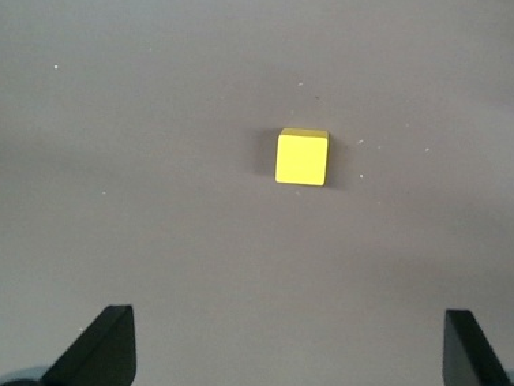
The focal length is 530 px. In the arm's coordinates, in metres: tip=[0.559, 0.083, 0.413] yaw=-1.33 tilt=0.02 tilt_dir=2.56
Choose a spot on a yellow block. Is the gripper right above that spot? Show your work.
Yellow block: pixel (303, 149)
Going straight down, the gripper lands at: (320, 142)
Gap right in the image ≈ -0.018 m
Gap up in the image ≈ -0.007 m
Image right, in the arm's axes = (cos(yaw), sin(yaw)) = (cos(-1.33), sin(-1.33)) = (0.238, -0.971)
Image up, in the arm's axes = (-sin(yaw), cos(yaw)) = (0.971, 0.238)
Move = gap right × image right + gap up × image up = -0.018 × (0.238, -0.971) + (-0.007) × (0.971, 0.238) = (-0.011, 0.016) m
Target = tip + move = (0.559, 0.083) + (-0.011, 0.016) = (0.548, 0.099) m
Length of the move = √((-0.011)² + 0.016²) = 0.019 m
Lined up (within 0.02 m)? 0.019 < 0.02, so yes
